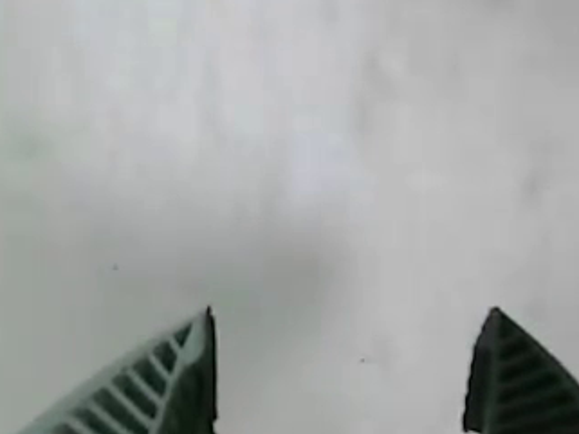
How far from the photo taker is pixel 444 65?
6.54 inches

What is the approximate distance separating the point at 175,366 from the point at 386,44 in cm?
8.7

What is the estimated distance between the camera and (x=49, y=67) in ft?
0.59

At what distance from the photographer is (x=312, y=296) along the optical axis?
166 millimetres

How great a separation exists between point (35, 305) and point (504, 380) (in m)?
0.10

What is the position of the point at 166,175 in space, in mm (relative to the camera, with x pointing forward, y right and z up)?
(173, -26, 9)

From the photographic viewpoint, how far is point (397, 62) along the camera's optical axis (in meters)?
0.17

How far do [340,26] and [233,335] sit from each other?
68 millimetres

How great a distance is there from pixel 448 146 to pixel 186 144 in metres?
0.06

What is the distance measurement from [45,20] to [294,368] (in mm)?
95

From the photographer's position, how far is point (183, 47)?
175mm

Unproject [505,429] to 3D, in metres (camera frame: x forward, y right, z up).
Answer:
(0.102, 0.027, -0.026)

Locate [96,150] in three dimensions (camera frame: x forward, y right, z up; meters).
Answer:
(0.176, -0.042, 0.015)

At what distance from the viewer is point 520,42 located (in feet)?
0.54

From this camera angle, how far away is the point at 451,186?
0.538 feet

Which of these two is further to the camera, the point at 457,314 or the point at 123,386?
the point at 457,314

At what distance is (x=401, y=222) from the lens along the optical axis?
0.17 meters

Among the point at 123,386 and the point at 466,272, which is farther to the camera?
the point at 466,272

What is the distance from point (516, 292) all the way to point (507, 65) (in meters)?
0.04

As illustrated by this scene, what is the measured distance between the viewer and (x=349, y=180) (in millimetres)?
167
